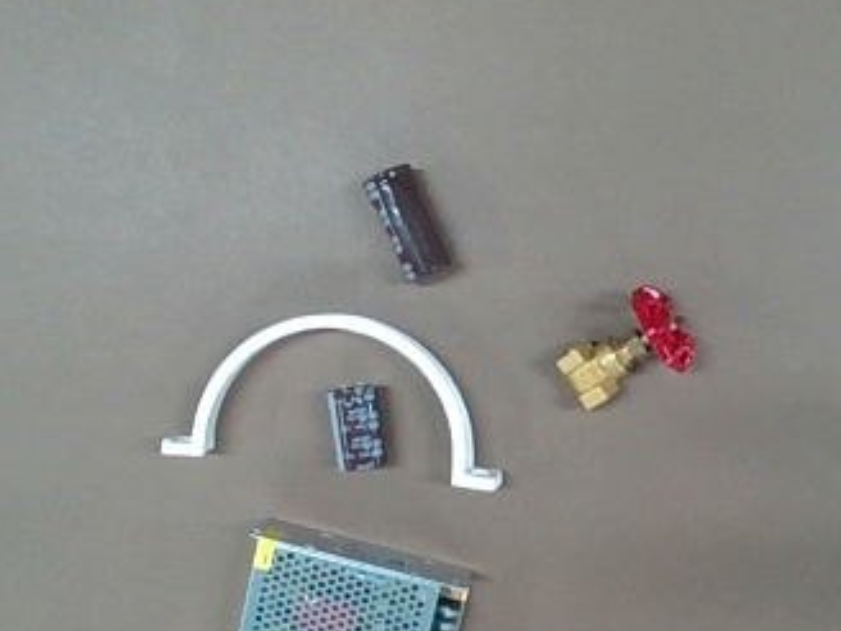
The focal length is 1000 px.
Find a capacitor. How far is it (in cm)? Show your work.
Pixel: (406, 224)
Opposite edges: (385, 169), (436, 278)
Apparent size = √((436 − 385)² + (278 − 169)²) = 120 px
Real size ≈ 6.6 cm
Depth = focal length × real size / apparent size = 1000 × 6.6 / 120 = 55.0 cm
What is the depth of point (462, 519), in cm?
60.2
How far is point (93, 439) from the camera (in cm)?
60.4
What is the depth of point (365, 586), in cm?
57.6
